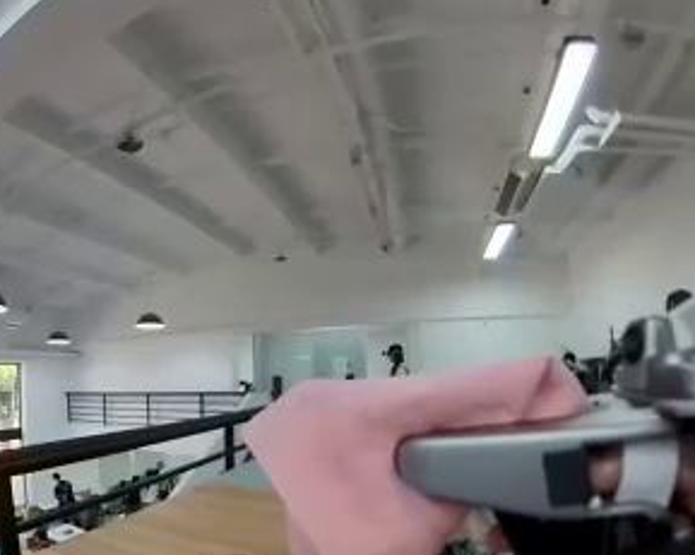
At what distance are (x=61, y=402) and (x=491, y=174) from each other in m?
8.733

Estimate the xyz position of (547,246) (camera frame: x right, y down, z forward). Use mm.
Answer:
(3412, -639, 6348)

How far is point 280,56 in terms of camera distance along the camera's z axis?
2.913 metres

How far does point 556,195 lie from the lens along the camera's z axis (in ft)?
16.473

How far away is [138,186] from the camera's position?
13.918 feet

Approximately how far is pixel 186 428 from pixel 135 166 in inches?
151.21

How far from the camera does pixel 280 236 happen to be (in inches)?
255.62

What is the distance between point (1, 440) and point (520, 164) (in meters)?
9.215

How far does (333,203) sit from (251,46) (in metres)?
2.918

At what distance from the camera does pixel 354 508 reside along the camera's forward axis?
0.146 meters

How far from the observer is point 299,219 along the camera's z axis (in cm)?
572.2

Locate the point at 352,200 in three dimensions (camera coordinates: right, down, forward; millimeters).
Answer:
(84, -1112, 5488)

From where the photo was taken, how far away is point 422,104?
3.548 metres

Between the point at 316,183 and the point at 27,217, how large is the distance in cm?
395.8

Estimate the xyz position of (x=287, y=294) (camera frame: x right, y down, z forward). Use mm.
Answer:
(-1075, 288, 6633)

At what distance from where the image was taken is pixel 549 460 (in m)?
0.113

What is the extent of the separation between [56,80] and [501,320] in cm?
669.2

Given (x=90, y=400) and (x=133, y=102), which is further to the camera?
(x=90, y=400)

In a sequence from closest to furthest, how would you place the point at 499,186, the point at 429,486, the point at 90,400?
the point at 429,486
the point at 499,186
the point at 90,400

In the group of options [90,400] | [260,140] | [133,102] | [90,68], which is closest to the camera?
[90,68]

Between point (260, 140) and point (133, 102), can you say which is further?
point (260, 140)

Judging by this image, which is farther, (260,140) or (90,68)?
(260,140)

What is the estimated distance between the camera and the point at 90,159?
11.553 ft
